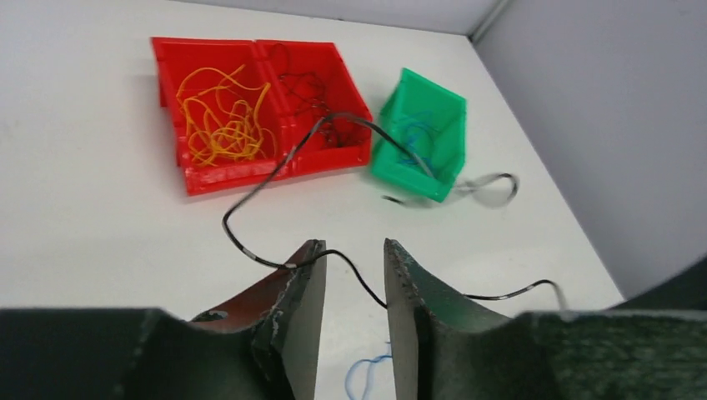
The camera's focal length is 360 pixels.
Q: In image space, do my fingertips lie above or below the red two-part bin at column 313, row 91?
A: Below
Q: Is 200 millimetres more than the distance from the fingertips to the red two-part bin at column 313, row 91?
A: Nope
